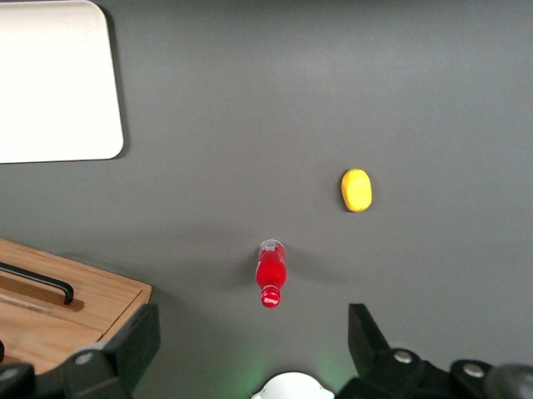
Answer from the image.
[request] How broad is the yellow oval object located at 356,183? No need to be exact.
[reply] Close to 5cm.
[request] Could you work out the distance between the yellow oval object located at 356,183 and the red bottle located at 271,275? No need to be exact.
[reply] Estimated: 23cm.
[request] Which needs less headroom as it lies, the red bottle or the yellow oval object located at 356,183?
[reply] The yellow oval object is less tall.
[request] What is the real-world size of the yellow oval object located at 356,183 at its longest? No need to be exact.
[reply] It's 8cm long.
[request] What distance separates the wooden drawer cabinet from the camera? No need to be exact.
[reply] It's roughly 47cm from the lens.
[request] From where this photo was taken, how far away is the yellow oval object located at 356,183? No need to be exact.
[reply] The depth is 58cm.
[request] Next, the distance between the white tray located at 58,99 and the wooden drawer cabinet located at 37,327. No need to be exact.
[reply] Around 39cm, point to point.
